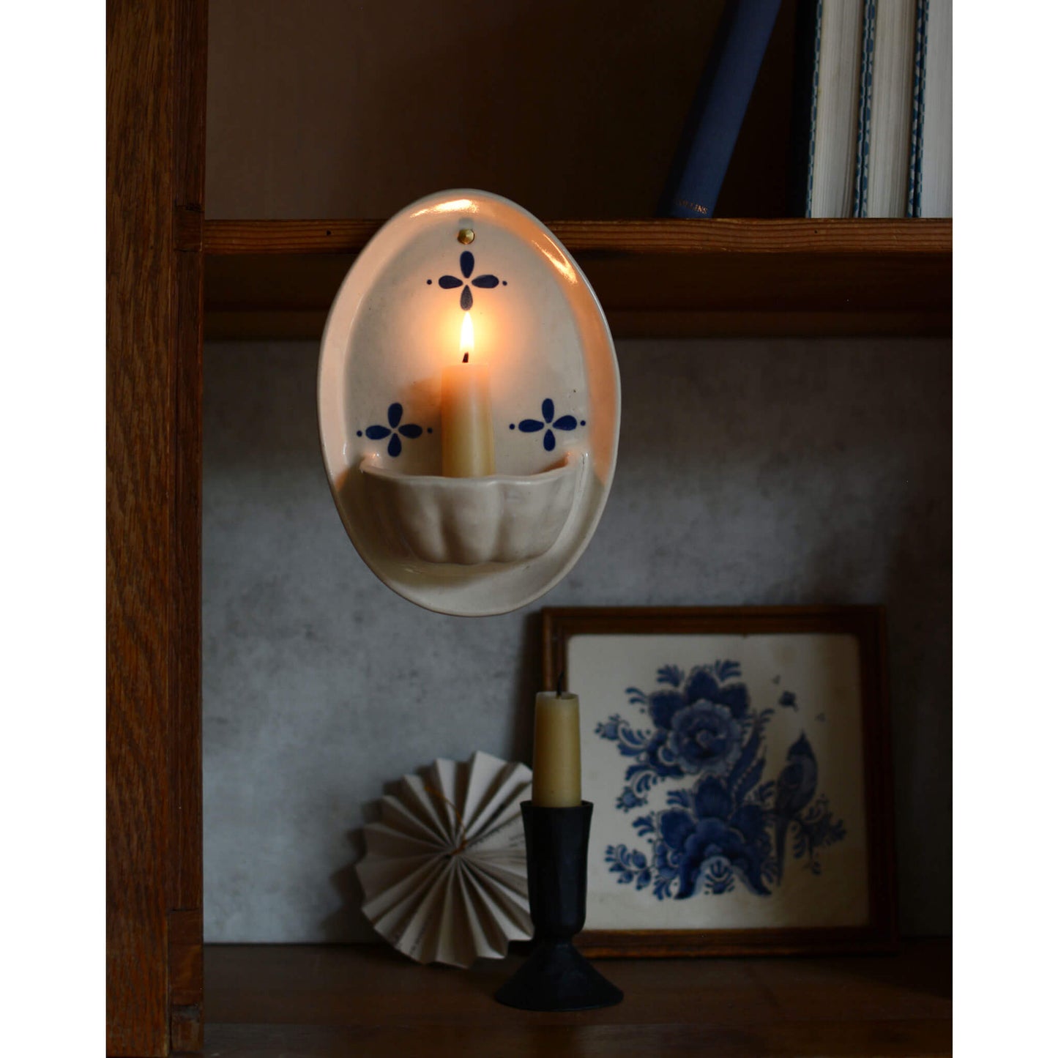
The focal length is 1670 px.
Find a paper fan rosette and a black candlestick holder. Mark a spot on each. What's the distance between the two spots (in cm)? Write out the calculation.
Paper fan rosette: pixel (449, 862), depth ≈ 90.1 cm
Black candlestick holder: pixel (558, 915), depth ≈ 82.2 cm
Offset in the image plane ≈ 5.8 cm
Depth offset = 90.1 − 82.2 = 7.9 cm
Total distance = √(offset in the image plane² + depth offset²) = √(5.8² + 7.9²) = 9.8 cm
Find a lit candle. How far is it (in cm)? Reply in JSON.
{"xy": [466, 414], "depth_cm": 74.9}
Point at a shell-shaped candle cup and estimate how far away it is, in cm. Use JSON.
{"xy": [476, 511], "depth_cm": 73.3}
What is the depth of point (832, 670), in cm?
93.8
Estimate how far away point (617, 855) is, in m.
0.920
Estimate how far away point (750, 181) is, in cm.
92.0
